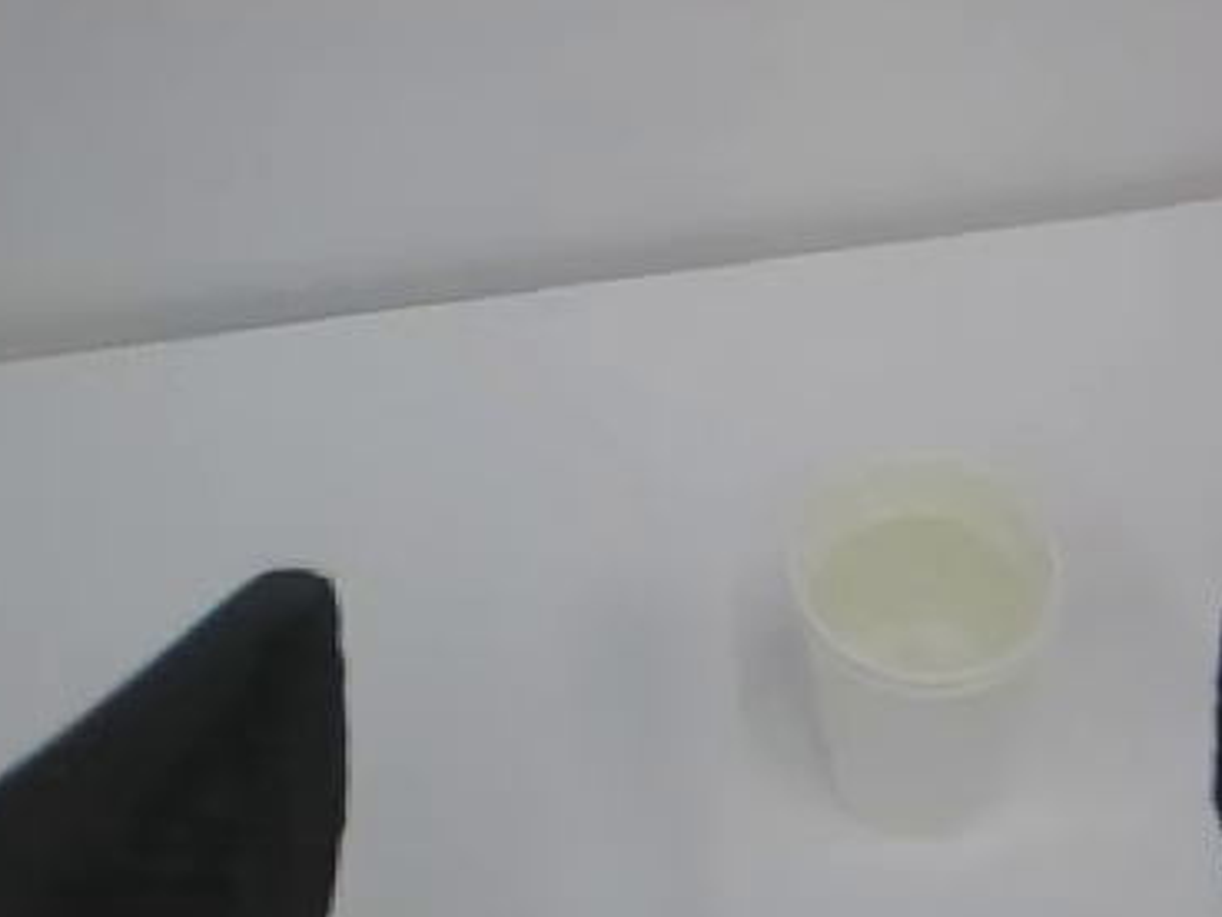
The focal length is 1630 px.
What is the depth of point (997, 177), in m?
0.684
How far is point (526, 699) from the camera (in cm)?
50.5
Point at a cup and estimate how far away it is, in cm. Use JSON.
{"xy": [924, 576], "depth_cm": 46.0}
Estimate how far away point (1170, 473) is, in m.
0.563
